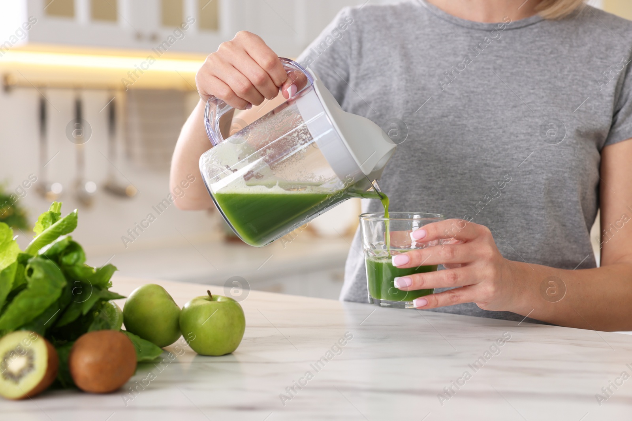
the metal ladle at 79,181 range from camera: 229.3 centimetres.
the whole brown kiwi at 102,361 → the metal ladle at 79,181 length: 149.7 centimetres.
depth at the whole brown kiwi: 85.9 centimetres.
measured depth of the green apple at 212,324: 97.3 centimetres.
